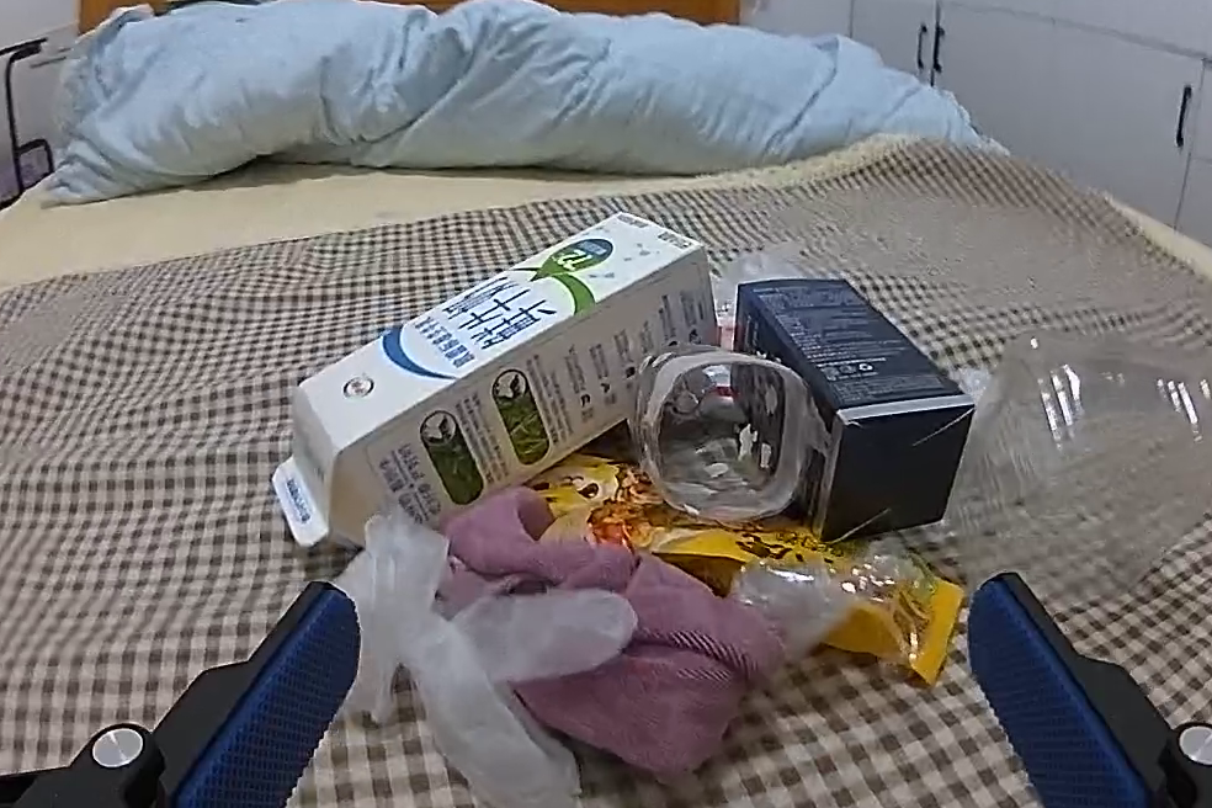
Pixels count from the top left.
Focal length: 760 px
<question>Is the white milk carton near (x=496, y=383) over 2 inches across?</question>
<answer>Yes</answer>
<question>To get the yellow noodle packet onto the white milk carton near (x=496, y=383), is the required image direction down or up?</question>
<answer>up</answer>
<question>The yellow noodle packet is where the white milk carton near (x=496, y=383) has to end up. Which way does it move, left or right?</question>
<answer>right</answer>
